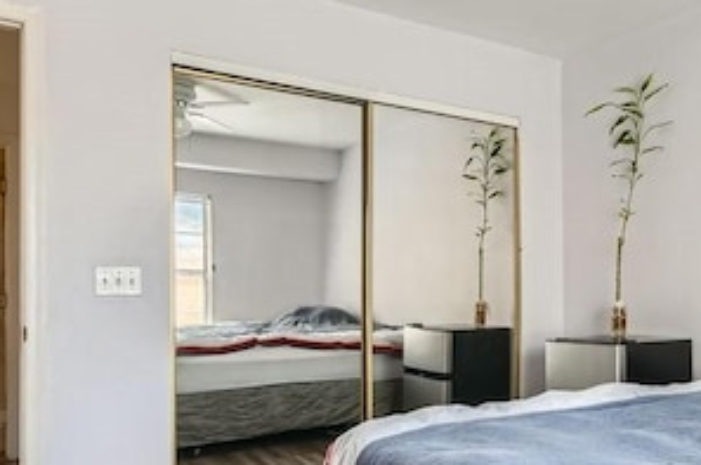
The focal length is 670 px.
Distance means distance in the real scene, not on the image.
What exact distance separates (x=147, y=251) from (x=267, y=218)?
64 centimetres

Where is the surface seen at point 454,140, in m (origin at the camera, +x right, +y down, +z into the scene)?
(0.59, -0.49, 3.65)

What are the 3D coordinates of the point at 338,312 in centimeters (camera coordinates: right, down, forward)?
(-3, 41, 335)

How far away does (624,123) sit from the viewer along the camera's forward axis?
11.1ft

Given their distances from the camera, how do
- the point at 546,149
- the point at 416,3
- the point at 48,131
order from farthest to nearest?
the point at 546,149
the point at 416,3
the point at 48,131

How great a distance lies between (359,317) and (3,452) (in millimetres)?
2845

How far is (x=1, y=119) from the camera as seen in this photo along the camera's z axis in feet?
15.9

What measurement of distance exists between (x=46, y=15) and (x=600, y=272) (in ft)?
9.07

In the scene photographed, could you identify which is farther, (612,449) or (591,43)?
(591,43)

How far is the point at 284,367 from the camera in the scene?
11.0 ft

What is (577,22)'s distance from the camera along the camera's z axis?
334cm

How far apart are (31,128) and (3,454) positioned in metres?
2.88

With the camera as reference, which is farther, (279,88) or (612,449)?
(279,88)

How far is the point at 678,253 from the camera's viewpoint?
9.92 ft

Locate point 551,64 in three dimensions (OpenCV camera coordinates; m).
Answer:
(1.21, -0.98, 3.89)

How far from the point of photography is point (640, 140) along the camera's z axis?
130 inches

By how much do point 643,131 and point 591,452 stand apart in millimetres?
2514

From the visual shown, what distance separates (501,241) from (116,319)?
2000 millimetres

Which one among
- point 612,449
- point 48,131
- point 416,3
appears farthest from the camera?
point 416,3

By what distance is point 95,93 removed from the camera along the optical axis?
285cm

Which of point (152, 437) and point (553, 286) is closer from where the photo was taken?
point (152, 437)

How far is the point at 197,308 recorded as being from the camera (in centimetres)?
306

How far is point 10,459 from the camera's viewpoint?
180 inches
